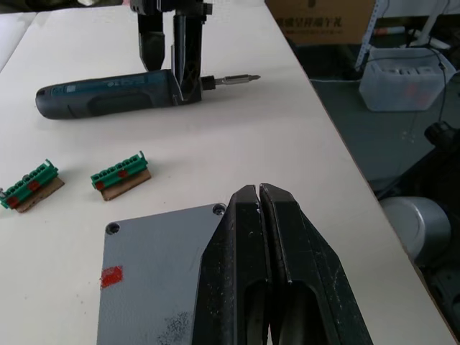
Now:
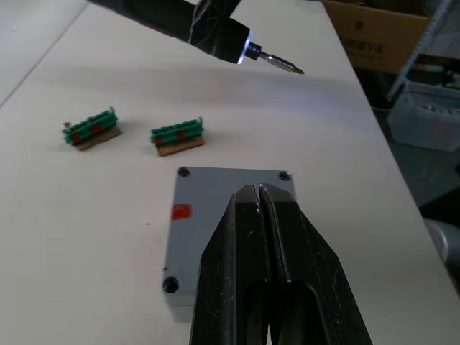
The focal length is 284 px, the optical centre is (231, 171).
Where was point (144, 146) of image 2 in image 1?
[88, 193]
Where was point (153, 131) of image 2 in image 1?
[93, 178]
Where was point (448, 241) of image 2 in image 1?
[424, 218]
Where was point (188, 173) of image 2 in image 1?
[118, 228]
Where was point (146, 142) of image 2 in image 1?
[91, 188]
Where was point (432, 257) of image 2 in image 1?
[398, 252]
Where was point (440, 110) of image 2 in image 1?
[407, 71]
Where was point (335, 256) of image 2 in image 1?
on the gripper
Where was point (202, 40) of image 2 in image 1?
moved
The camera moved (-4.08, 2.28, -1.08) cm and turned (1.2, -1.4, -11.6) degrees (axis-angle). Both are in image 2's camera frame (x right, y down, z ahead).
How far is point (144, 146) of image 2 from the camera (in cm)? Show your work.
Same point in image 1: (88, 193)
Lens distortion: small
Without the rotation = (88, 193) rotated by (-1.2, 1.4, 11.6) degrees = (94, 170)
Shift in x = 94 - 144 = -50 px
Pixels from centre = 94 - 231 = -137 px
Depth = (focal length * move right - pixels from centre * move ahead) / shift = (284 * (-4.08) - (-137) * (-1.08)) / (-50) = (-1158.72 - 147.96) / (-50) = -1306.68 / (-50) = 26.1 cm
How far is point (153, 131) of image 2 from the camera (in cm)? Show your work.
Same point in image 1: (93, 178)
Lens distortion: small
Without the rotation = (93, 178) rotated by (-1.2, 1.4, 11.6) degrees = (102, 157)
Shift in x = 102 - 153 = -51 px
Pixels from centre = 102 - 231 = -129 px
Depth = (focal length * move right - pixels from centre * move ahead) / shift = (284 * (-4.08) - (-129) * (-1.08)) / (-51) = (-1158.72 - 139.32) / (-51) = -1298.04 / (-51) = 25.5 cm
